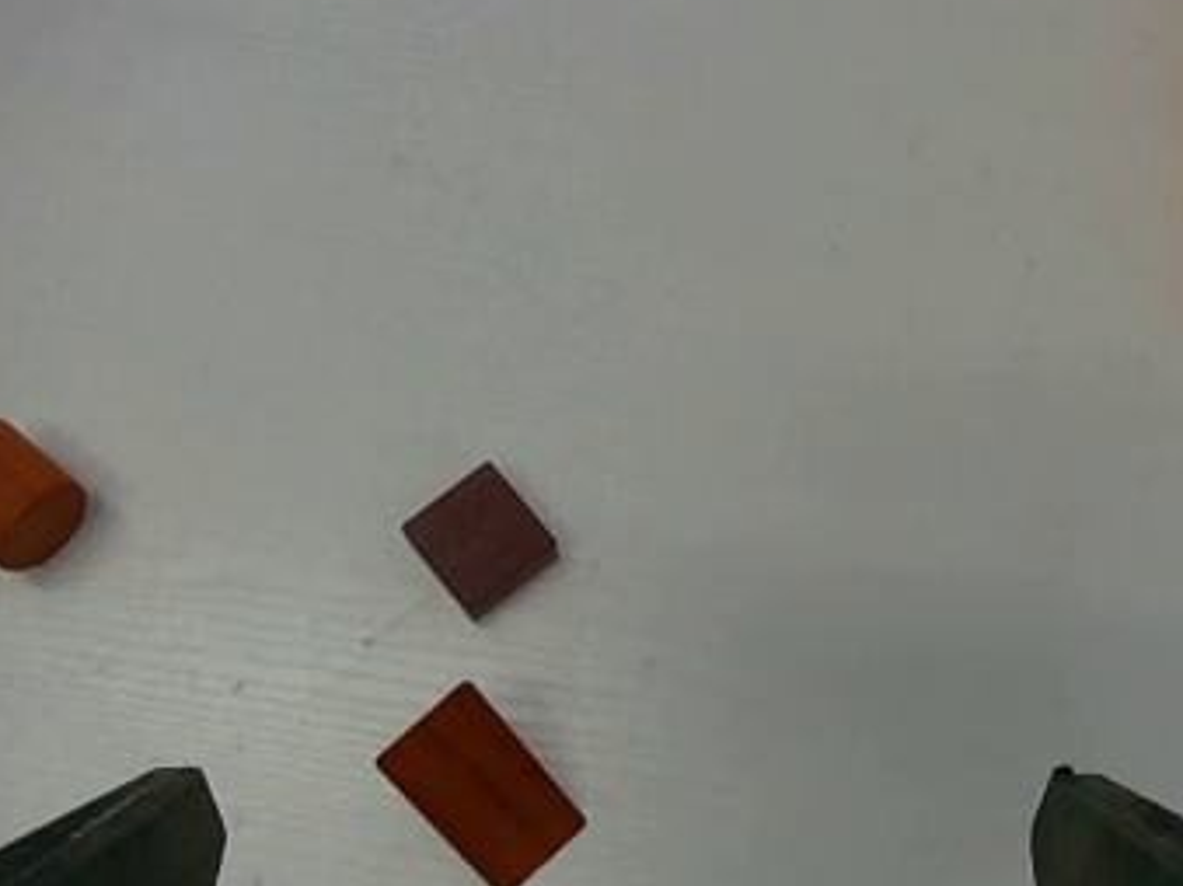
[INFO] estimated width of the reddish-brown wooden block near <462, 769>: 2.9 cm.
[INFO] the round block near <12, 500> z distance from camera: 34.2 cm.
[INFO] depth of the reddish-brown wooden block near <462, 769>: 32.9 cm.
